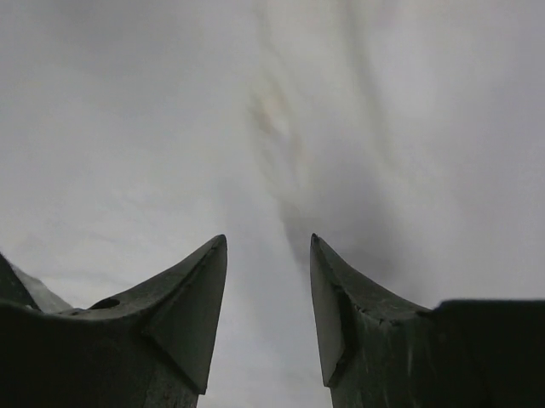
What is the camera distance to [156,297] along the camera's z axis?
81 millimetres

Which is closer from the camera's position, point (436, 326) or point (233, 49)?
point (436, 326)

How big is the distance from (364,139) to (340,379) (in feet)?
0.443

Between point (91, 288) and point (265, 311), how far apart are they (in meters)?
0.142

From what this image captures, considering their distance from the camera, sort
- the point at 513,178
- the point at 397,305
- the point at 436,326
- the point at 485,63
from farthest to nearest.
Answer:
the point at 513,178
the point at 485,63
the point at 397,305
the point at 436,326

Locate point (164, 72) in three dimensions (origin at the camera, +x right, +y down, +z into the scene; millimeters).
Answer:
(-65, -73, 188)

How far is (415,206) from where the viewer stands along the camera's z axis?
19.4cm

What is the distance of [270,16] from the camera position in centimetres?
16.8

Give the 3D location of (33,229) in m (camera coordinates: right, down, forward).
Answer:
(-0.185, 0.020, 0.249)

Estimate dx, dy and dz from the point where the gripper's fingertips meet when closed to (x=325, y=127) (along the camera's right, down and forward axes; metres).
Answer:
(0.031, -0.060, 0.036)

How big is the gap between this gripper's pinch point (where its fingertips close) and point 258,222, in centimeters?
6.9

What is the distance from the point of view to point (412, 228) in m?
0.200

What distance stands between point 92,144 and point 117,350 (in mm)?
196

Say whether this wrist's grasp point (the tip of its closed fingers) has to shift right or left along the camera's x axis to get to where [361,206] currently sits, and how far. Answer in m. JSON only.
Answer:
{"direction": "right", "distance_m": 0.054}

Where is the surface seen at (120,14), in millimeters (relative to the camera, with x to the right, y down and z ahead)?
(-86, -102, 179)

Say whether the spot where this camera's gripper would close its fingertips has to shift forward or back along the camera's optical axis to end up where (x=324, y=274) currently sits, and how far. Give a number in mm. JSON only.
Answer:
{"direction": "back", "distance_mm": 50}

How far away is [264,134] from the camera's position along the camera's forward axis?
193 mm

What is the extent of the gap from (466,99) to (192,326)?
0.166m

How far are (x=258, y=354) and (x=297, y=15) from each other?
0.241m

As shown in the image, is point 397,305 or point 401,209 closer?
point 397,305

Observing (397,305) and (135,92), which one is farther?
(135,92)

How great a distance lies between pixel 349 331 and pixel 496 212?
17.0cm

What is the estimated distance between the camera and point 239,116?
0.630 ft

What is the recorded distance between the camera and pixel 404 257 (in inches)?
8.25

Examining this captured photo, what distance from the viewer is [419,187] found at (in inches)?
7.47

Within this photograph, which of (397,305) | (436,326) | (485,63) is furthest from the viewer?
(485,63)

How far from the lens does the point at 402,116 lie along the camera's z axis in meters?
0.176
